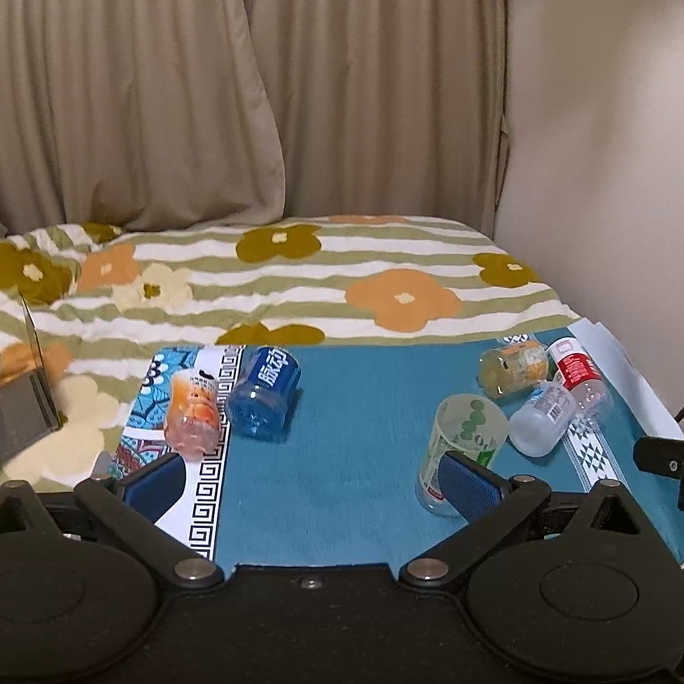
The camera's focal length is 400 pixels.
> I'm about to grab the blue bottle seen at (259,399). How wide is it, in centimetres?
5.9 cm
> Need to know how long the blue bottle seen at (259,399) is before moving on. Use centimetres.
10.0 cm
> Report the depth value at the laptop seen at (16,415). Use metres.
0.660 m
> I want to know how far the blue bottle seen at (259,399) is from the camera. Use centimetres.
38.6 cm
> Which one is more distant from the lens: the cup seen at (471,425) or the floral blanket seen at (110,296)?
The floral blanket
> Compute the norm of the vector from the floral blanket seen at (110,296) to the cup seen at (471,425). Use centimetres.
102.3 cm
